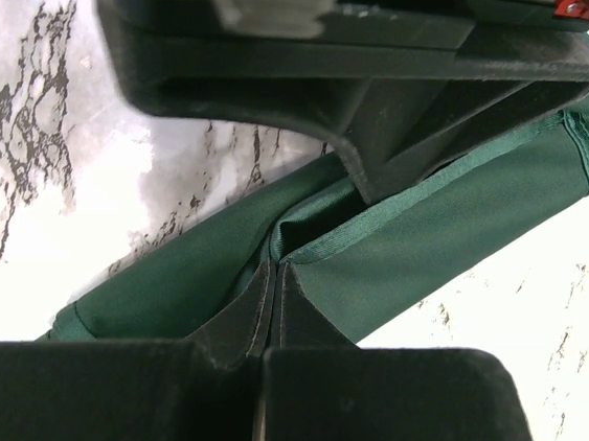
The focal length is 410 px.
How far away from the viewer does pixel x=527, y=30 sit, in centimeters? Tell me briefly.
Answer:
Pixel x=527, y=30 appears at a camera distance of 8 cm.
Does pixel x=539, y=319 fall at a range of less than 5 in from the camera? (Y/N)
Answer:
N
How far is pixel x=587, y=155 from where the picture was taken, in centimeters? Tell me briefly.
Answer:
Pixel x=587, y=155 has a depth from the camera of 18 cm.
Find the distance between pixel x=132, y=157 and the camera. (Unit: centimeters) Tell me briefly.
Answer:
Measured from the camera, pixel x=132, y=157 is 15 cm away.
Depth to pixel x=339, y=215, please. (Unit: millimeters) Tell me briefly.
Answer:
The z-distance from the camera to pixel x=339, y=215 is 160 mm.
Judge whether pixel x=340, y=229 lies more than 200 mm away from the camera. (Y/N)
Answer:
N
